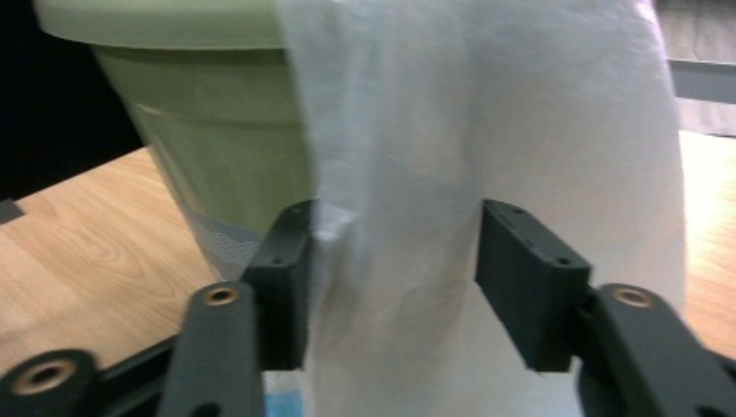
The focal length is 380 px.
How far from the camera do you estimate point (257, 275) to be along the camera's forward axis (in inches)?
2.66

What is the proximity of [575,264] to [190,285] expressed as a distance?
279mm

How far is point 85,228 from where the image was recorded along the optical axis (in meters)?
0.348

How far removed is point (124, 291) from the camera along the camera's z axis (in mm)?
282

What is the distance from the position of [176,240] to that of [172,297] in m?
0.070

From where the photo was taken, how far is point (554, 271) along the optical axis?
6.9cm

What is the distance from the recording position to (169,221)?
351mm

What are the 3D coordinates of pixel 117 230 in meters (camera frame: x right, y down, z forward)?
(-0.228, 0.020, 0.343)

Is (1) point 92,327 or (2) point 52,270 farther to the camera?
(2) point 52,270

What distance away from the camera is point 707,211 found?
1.092 ft

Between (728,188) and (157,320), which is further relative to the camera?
(728,188)

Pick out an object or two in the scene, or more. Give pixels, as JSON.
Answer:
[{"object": "hanging bag sheet", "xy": [485, 112]}, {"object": "bucket wall", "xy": [216, 148]}]

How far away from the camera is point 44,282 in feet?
0.961

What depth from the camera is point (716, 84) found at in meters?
1.466

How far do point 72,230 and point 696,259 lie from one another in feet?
1.728

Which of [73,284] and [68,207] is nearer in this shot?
[73,284]

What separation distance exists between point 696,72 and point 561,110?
192.0 centimetres

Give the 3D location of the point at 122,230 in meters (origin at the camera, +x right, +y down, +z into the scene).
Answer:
(-0.223, 0.020, 0.343)
